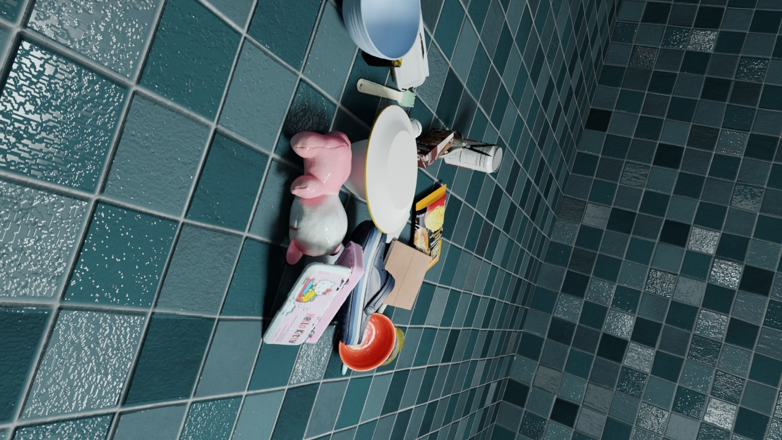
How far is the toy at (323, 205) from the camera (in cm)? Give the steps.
Endpoints: (322, 134), (317, 256)
True span ≈ 19.5 cm
Apparent span = √((322 - 317)² + (256 - 134)²) = 122 px
Focal length ≈ 560 px
Distance from the camera = focal length × true span / apparent span = 560 × 19.5 / 122 = 89.5 cm
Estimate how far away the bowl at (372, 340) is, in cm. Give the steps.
Endpoints: (344, 365), (393, 324)
True span ≈ 13.4 cm
Apparent span = √((393 - 344)² + (365 - 324)²) = 64 px
Distance from the camera = focal length × true span / apparent span = 560 × 13.4 / 64 = 117.2 cm
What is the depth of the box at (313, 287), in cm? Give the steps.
Endpoints: (353, 242), (281, 345)
True span ≈ 20.6 cm
Apparent span = √((353 - 281)² + (345 - 242)²) = 126 px
Distance from the camera = focal length × true span / apparent span = 560 × 20.6 / 126 = 91.6 cm
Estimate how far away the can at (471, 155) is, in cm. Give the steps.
Endpoints: (442, 155), (499, 167)
True span ≈ 14.5 cm
Apparent span = √((499 - 442)² + (167 - 155)²) = 58 px
Distance from the camera = focal length × true span / apparent span = 560 × 14.5 / 58 = 140.0 cm
